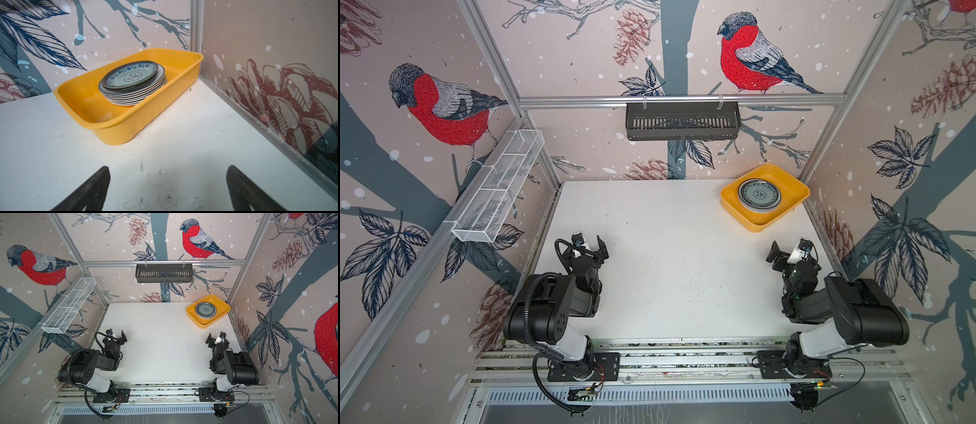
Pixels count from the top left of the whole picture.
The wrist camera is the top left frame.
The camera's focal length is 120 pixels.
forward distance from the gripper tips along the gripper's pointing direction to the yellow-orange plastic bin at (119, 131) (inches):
3.6
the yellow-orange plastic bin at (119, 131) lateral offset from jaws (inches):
left 3.0
